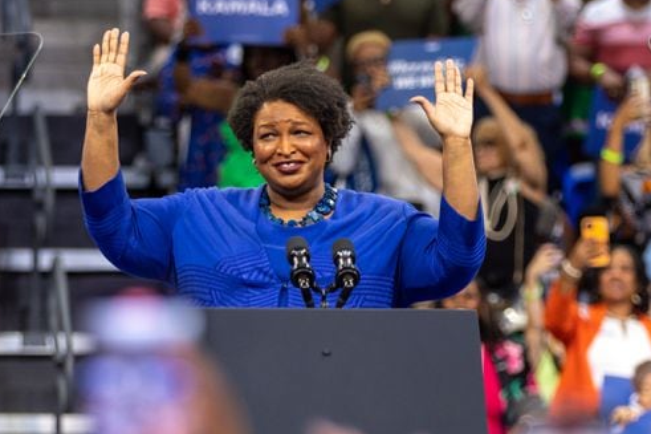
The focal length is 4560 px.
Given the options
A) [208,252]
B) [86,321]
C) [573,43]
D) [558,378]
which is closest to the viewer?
[86,321]

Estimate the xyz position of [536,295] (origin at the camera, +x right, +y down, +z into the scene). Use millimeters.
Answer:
(791, 294, 17130)

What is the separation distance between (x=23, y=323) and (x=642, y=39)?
307 cm

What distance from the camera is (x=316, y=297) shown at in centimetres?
1044

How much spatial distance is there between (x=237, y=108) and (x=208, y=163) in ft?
24.6

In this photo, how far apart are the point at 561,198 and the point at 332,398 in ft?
37.2

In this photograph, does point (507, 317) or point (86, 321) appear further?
point (507, 317)

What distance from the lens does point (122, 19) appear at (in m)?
22.3

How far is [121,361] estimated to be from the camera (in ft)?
15.6

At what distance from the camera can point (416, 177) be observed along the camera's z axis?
1866cm

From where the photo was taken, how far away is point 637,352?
1630 centimetres

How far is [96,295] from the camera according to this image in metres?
5.53

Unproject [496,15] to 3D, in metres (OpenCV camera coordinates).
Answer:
(0.74, -0.87, 19.75)

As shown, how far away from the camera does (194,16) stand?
62.2ft

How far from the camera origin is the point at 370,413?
8256 mm

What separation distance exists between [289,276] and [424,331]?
1579 mm

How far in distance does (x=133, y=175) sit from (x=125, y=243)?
9104 millimetres

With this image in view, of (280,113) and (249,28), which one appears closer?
(280,113)

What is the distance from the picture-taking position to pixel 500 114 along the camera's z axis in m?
18.9

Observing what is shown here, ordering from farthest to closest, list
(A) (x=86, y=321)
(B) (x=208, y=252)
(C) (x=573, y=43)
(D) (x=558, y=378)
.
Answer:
(C) (x=573, y=43)
(D) (x=558, y=378)
(B) (x=208, y=252)
(A) (x=86, y=321)

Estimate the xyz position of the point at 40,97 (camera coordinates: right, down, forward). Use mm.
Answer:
(-1357, -568, 21731)

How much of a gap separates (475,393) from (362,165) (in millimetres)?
10021
